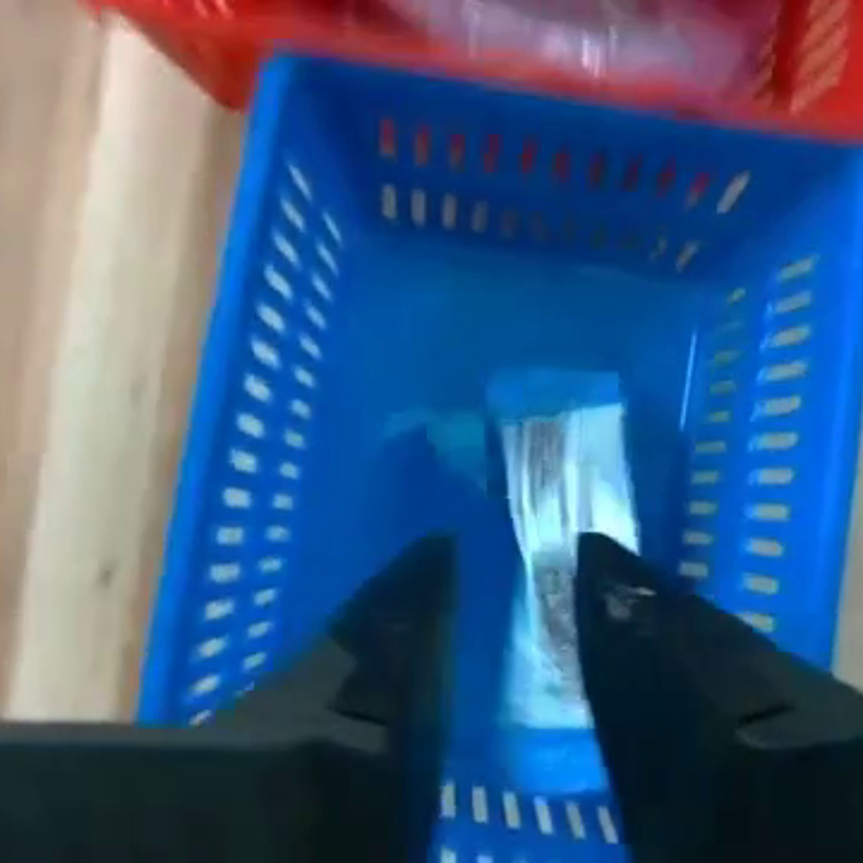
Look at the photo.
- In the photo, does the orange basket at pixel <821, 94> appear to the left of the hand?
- Nope.
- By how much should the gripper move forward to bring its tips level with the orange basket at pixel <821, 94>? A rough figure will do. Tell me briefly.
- Estimated 0.07 meters.
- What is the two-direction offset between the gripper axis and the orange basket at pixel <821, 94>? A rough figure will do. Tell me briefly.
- The gripper should go 0.06 meters right and 0.07 meters up.
